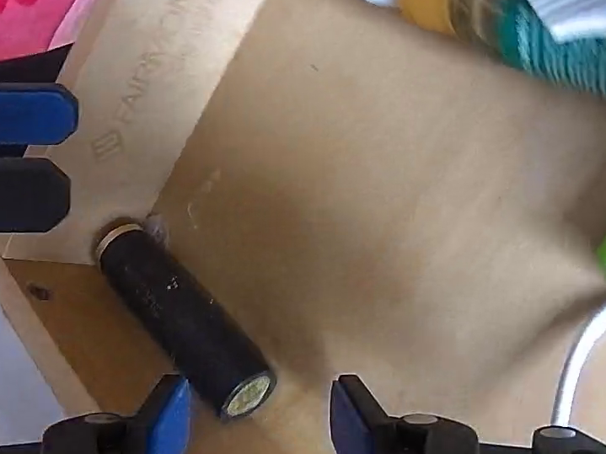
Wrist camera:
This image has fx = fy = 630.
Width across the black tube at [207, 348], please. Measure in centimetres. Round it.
2 cm
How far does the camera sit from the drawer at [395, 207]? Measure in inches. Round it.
7 in
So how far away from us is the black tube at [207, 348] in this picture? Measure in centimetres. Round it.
19 cm
